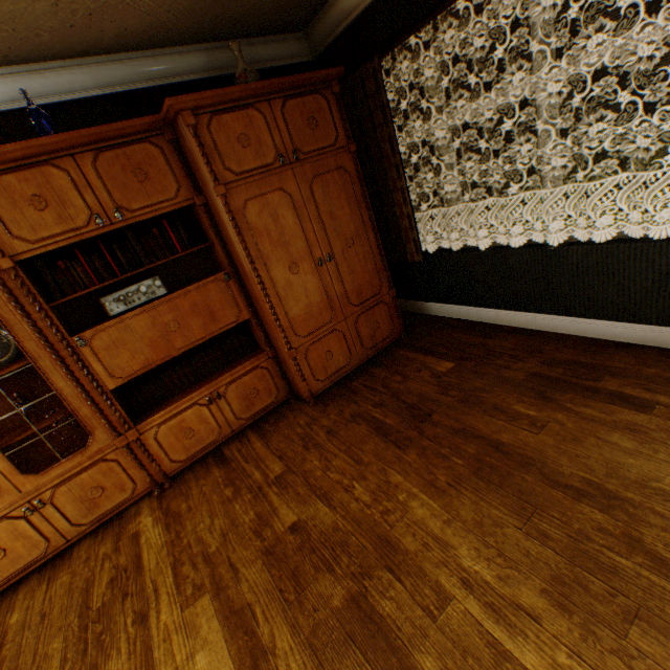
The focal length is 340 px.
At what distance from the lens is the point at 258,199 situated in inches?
104

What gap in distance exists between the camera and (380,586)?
5.36ft

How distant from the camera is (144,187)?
95.7 inches

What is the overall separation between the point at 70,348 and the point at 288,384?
5.74 feet

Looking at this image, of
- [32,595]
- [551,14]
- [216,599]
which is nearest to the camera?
[216,599]

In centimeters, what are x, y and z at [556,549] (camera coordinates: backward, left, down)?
(-153, -101, 98)

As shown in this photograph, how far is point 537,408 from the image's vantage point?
229 centimetres

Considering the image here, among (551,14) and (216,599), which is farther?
(551,14)

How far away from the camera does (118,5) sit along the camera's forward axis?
7.06ft

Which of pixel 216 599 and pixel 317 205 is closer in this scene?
pixel 216 599

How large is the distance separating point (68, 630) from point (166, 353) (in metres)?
1.76

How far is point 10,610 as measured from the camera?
2.24 metres

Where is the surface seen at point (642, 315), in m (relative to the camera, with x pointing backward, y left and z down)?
(-2.42, -2.22, -0.14)

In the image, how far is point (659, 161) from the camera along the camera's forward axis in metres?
8.41

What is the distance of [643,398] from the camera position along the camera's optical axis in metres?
2.08

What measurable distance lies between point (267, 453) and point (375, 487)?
3.45 ft

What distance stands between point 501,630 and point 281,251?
104 inches

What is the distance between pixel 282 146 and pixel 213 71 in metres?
1.24

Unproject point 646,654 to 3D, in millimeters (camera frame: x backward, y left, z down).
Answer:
(-1168, -1086, 1115)

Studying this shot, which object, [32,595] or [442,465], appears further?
[32,595]

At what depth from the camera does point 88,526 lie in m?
2.58

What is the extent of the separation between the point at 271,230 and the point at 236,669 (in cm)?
267

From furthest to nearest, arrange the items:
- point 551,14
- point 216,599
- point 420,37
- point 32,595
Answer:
point 420,37, point 32,595, point 551,14, point 216,599
